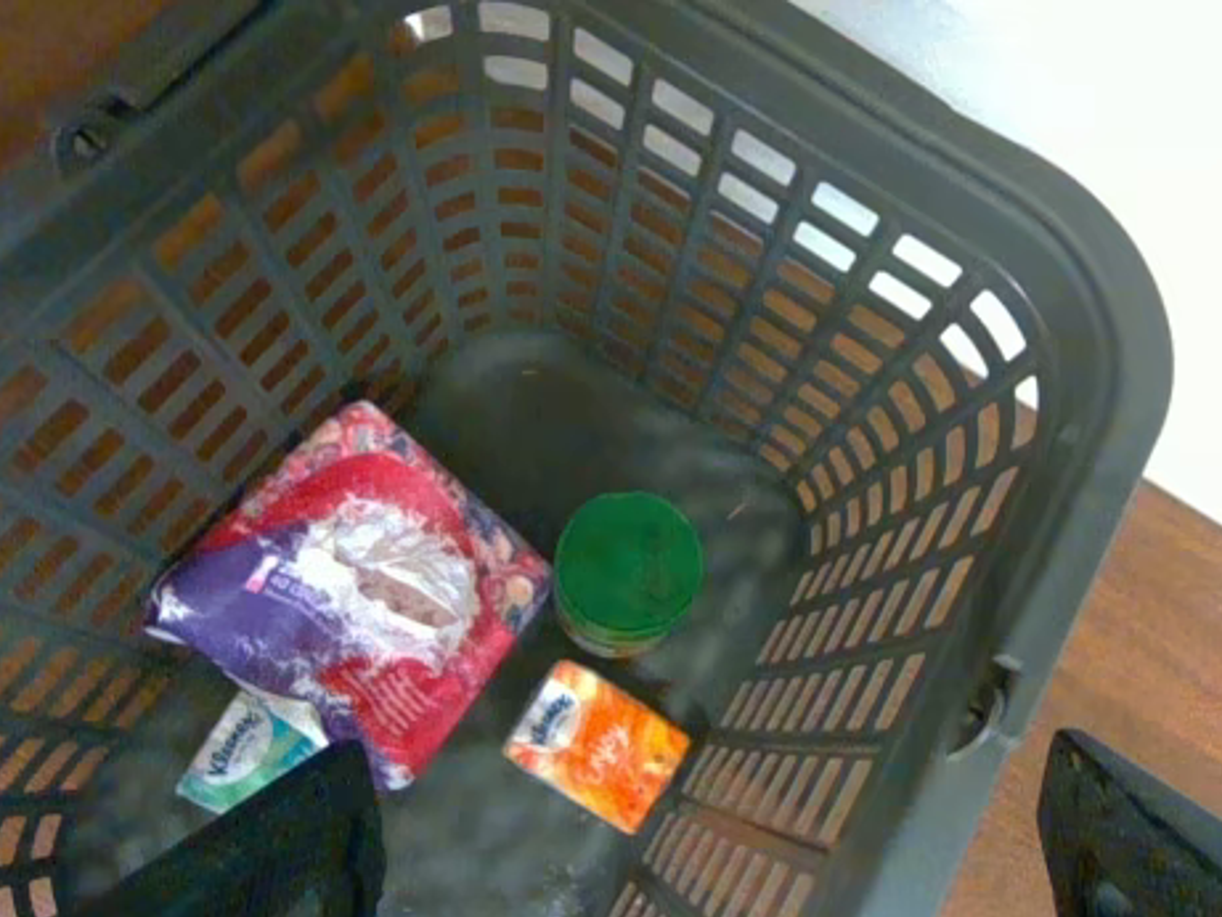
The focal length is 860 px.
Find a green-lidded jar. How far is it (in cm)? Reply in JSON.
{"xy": [626, 552], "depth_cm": 38.2}
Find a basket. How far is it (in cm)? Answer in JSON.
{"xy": [597, 226], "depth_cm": 38.0}
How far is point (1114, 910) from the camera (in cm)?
8.0
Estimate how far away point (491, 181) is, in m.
0.369
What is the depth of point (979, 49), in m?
0.392
